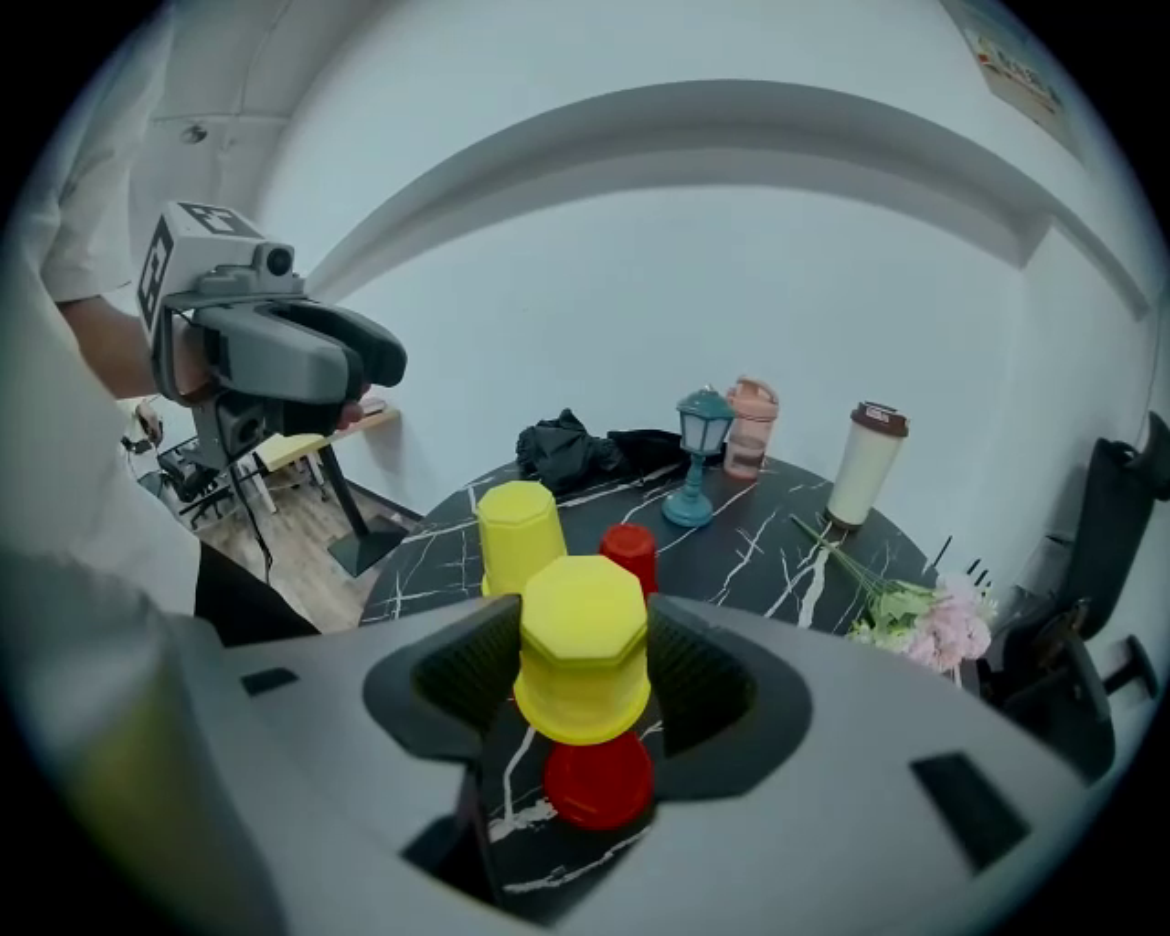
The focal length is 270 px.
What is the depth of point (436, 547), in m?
0.345
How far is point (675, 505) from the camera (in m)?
0.389
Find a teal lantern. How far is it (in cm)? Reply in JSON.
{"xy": [704, 414], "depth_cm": 30.5}
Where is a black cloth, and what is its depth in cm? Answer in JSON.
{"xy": [558, 454], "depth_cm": 46.7}
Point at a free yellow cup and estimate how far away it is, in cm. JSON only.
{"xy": [521, 538], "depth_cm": 15.5}
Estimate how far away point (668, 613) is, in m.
0.094
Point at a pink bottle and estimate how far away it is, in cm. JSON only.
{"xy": [754, 401], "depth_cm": 42.9}
